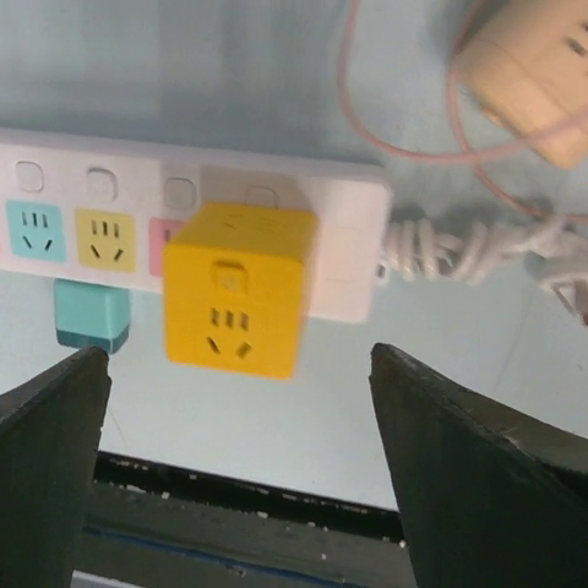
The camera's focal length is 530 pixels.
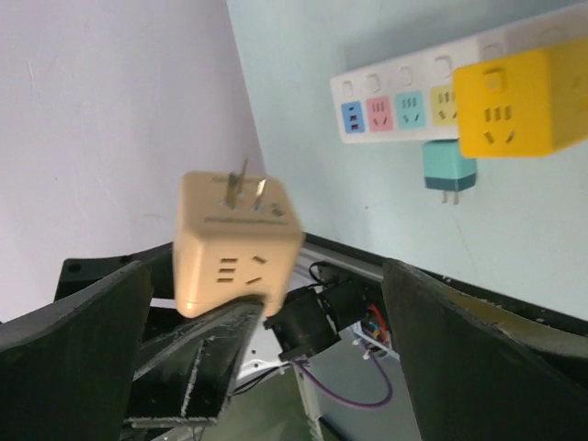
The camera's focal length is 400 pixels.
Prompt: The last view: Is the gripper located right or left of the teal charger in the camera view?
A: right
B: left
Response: B

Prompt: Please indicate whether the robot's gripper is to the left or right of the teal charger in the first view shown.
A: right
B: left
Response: A

